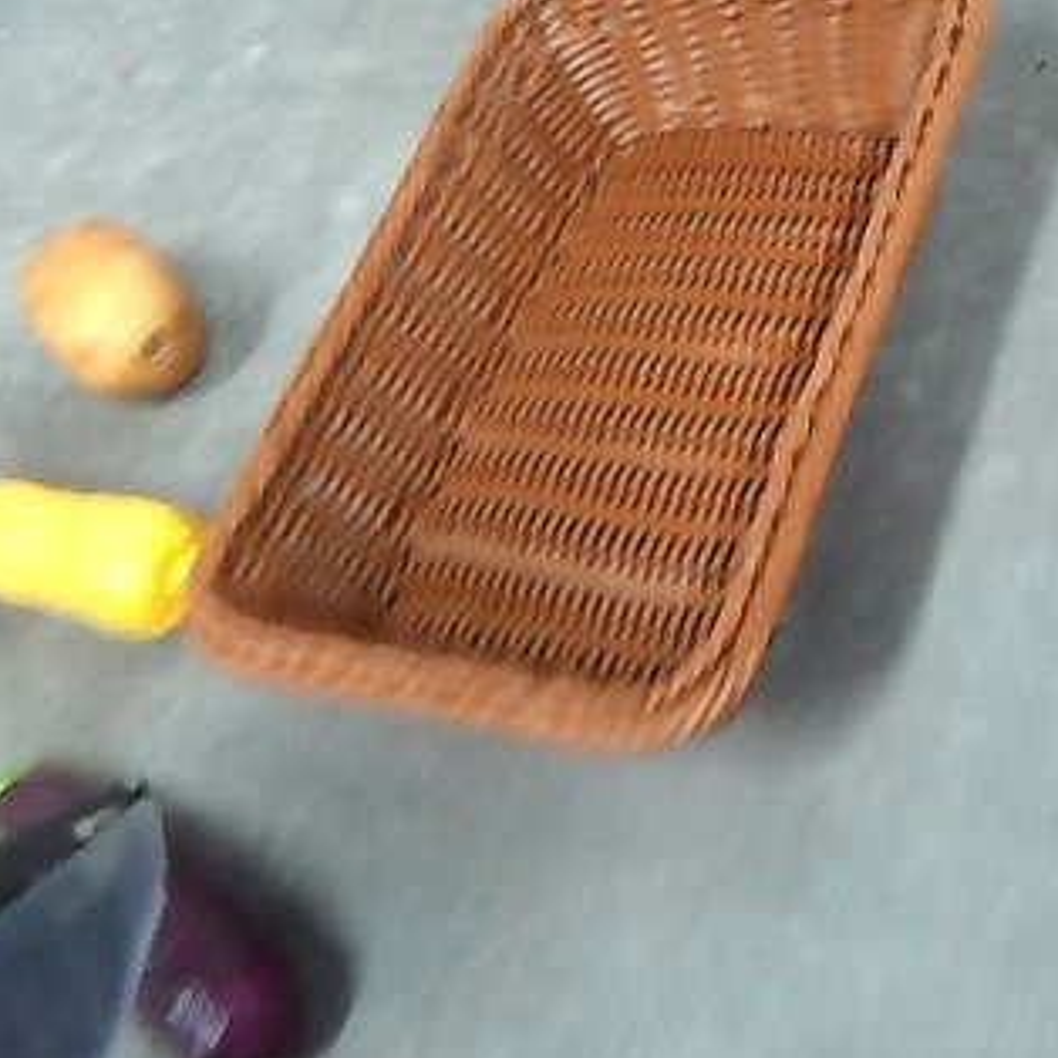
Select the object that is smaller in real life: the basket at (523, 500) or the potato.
The potato

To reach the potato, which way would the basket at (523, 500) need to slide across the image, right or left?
Left

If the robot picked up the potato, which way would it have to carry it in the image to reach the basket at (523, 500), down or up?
Down

